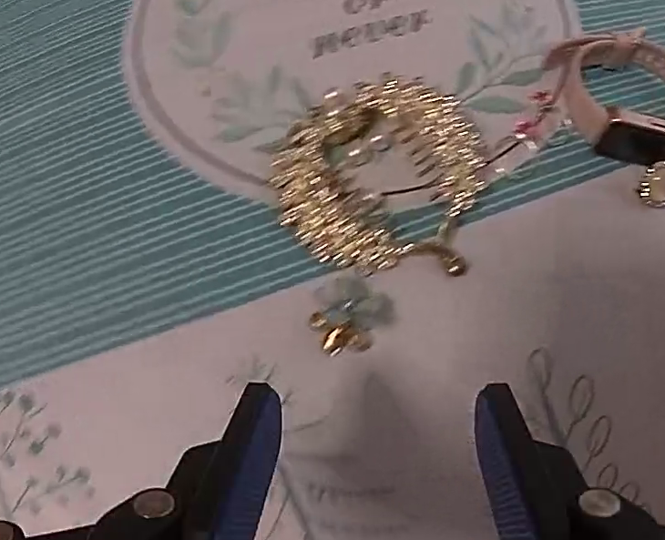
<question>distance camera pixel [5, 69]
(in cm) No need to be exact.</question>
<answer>Looks like 22 centimetres.</answer>
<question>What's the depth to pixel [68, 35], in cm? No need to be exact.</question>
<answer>It's roughly 23 centimetres from the lens.</answer>
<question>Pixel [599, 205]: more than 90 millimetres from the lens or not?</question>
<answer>yes</answer>
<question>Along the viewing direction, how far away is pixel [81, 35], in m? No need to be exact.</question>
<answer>Close to 0.23 metres.</answer>
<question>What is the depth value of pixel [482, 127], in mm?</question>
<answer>It's roughly 204 millimetres from the lens.</answer>
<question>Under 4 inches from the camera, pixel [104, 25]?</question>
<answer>no</answer>
